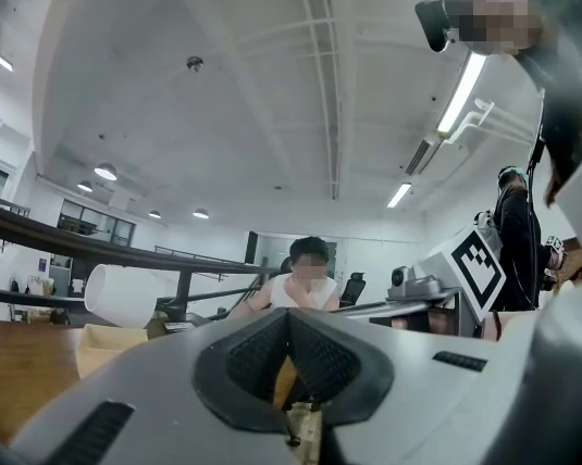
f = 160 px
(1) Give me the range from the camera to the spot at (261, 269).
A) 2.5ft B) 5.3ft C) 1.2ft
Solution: B
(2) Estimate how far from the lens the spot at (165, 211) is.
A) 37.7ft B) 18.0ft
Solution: B
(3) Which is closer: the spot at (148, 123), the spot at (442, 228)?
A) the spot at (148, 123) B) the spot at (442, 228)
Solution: A
